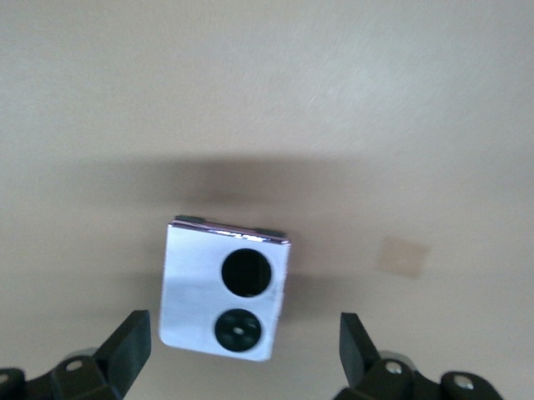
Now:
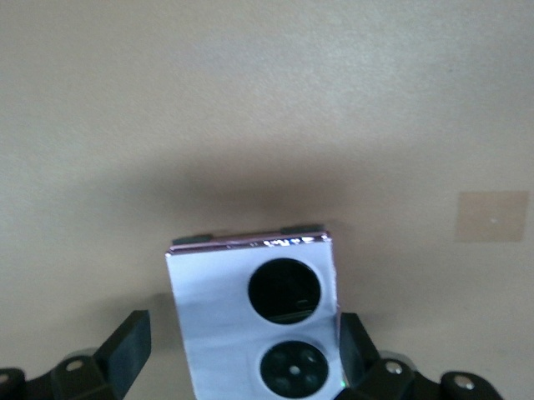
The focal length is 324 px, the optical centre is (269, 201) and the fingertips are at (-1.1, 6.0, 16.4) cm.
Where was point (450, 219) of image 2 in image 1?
[374, 252]
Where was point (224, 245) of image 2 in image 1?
[213, 229]
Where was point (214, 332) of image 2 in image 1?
[188, 290]
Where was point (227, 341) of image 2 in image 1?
[195, 299]
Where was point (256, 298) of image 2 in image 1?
[225, 273]
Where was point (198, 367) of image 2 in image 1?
[168, 312]
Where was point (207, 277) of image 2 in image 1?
[194, 249]
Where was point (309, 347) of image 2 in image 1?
[253, 317]
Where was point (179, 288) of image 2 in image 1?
[172, 252]
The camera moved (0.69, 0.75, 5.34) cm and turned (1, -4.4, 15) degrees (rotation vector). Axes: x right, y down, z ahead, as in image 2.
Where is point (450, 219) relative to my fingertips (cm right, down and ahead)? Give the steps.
Same point in image 1: (374, 252)
Lens distortion: small
With the camera's turn undone = (374, 252) rotated by (-1, 4.4, -15) degrees = (413, 226)
Parallax in x = 413 - 450 = -37 px
Pixels from centre = 413 - 269 = 144 px
Depth = (focal length × move right - pixels from centre × move ahead) / parallax = (324 × 0.69 - 144 × 5.34) / (-37) = (223.56 - 768.96) / (-37) = -545.4 / (-37) = 14.7 cm
Right of the camera = (x - centre x) × depth / focal length = (450 - 269) × 14.7 / 324 = 8.2 cm
Down from the camera = (y - centre y) × depth / focal length = (219 - 201) × 14.7 / 324 = 0.8 cm
From the fingertips = (right, down, depth) - fingertips = (8.2, 0.8, 14.7) - (-1.1, 6.0, 16.4) = (9.3, -5.2, -1.7) cm
Would closing now pinch that exact spot? no
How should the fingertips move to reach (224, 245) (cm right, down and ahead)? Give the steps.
Same point in image 1: (213, 229)
Lens distortion: small
With the camera's turn undone = (213, 229) rotated by (-1, 4.4, -15) degrees = (248, 245)
Parallax in x = 248 - 224 = 24 px
Pixels from centre = 248 - 269 = -21 px
Depth = (focal length × move right - pixels from centre × move ahead) / parallax = (324 × 0.69 - (-21) × 5.34) / 24 = (223.56 - (-112.14)) / 24 = 335.7 / 24 = 14.0 cm
Right of the camera = (x - centre x) × depth / focal length = (224 - 269) × 14.0 / 324 = -1.9 cm
Down from the camera = (y - centre y) × depth / focal length = (245 - 201) × 14.0 / 324 = 1.9 cm
From the fingertips = (right, down, depth) - fingertips = (-1.9, 1.9, 14.0) - (-1.1, 6.0, 16.4) = (-0.8, -4.1, -2.4) cm
Would closing now pinch that exact spot? no
